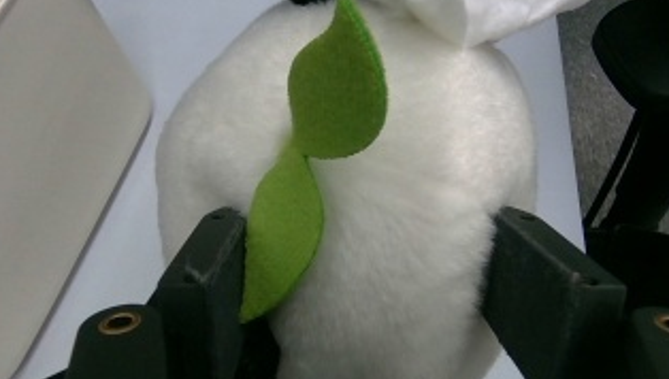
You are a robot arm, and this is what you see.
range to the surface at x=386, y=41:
10 cm
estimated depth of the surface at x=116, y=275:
31 cm
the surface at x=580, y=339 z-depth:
7 cm
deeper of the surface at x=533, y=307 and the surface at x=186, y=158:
the surface at x=186, y=158
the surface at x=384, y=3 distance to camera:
10 cm
